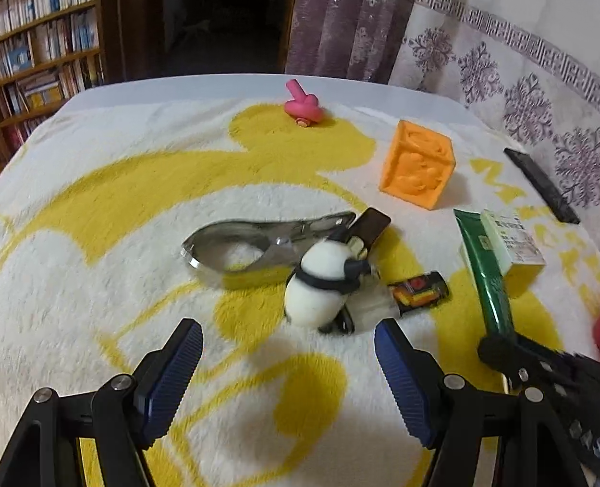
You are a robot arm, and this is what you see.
- The metal clip near [246, 250] and the point at [542, 225]: which is further from the camera? Tell me briefly.
- The point at [542, 225] is more distant.
- the lighter near [421, 293] or the pink toy near [303, 106] nearer to camera
Tell me briefly.
- The lighter sits closer.
- Can you see whether the dark flat case near [373, 226] or the point at [413, 212] is farther from the camera? Tell me briefly.
- The point at [413, 212] is the more distant one.
- How far from the camera would you say the orange cube near [419, 166] is? Tell me briefly.
- Its depth is about 9 inches.
- Distance of the lighter near [421, 293] relative to the orange cube near [419, 166]? Tell me briefly.
- Roughly 4 inches.
- Depth estimate for the point at [382, 258], please. Tell me briefly.
- About 8 inches from the camera.
- please estimate depth for the point at [311, 315]
Tell me briefly.
- I'd say 6 inches.
